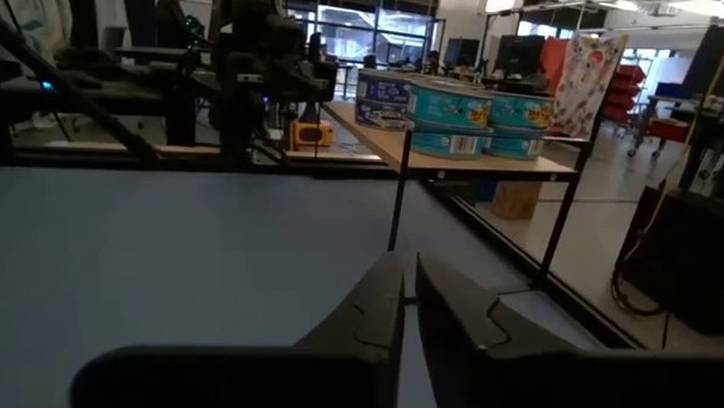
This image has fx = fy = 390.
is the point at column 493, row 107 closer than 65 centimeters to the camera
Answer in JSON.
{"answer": true}
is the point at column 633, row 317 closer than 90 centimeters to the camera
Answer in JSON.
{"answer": false}
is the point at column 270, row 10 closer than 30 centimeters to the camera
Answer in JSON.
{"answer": false}
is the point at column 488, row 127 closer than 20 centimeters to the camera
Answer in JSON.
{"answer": false}
